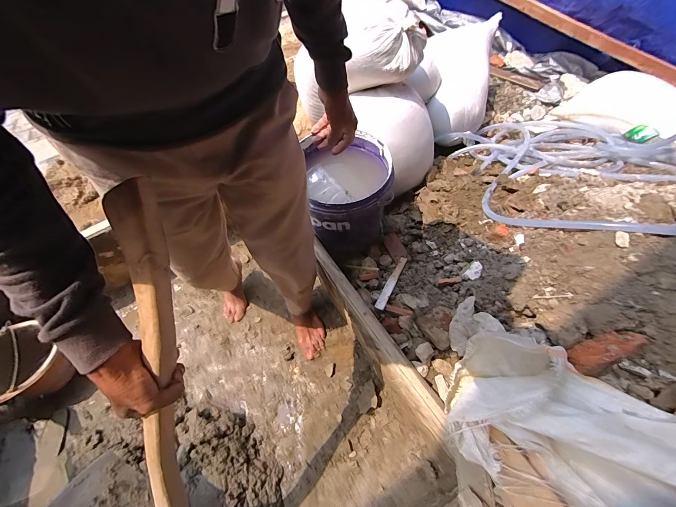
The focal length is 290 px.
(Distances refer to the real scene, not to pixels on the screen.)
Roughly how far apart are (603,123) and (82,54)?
1.623m

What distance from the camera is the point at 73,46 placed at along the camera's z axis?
183 mm

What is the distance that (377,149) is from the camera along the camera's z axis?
2.954ft

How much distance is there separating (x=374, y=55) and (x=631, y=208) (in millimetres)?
765

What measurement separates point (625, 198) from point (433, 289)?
1.581 ft

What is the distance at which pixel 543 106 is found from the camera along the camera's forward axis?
4.662ft

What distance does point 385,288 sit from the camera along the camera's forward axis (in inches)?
33.93

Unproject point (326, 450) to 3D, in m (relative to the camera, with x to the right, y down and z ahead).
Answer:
(-0.033, 0.558, 0.818)

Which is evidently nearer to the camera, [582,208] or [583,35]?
[582,208]

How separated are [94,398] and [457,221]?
1.348 m

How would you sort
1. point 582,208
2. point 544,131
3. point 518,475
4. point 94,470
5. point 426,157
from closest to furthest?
point 518,475
point 94,470
point 582,208
point 426,157
point 544,131

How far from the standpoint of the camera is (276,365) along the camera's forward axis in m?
0.970

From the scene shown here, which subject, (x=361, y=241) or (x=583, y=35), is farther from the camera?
(x=583, y=35)

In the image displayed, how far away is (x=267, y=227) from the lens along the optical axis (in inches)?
20.60

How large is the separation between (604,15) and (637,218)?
4.039 ft

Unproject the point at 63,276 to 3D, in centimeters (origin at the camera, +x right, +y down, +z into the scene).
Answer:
(-28.3, 2.4, 29.8)

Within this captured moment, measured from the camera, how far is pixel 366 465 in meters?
0.779

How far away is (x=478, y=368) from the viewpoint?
0.576 meters

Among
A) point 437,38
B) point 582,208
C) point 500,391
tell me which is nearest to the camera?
point 500,391

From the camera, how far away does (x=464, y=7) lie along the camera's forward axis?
1.720 metres

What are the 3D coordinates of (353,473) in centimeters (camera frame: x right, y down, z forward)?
(4.1, 59.2, 77.7)

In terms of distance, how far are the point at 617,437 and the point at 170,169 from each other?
0.705m

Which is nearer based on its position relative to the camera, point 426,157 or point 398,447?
point 398,447
